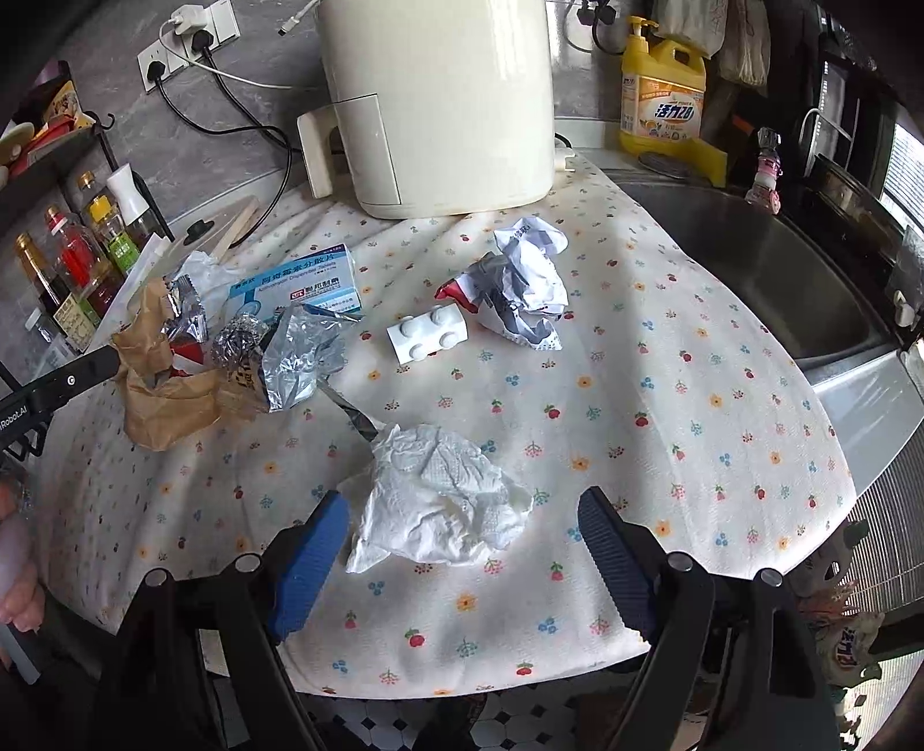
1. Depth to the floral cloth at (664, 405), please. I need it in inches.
Somewhere near 6.2 inches.
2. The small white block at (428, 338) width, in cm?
2.3 centimeters
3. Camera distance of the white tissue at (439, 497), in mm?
Maybe 139 millimeters.
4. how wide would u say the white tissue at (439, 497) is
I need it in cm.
Around 6.5 centimeters across.
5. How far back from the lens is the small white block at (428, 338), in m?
About 0.190 meters from the camera.
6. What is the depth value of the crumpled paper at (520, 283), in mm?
Looks like 167 millimeters.
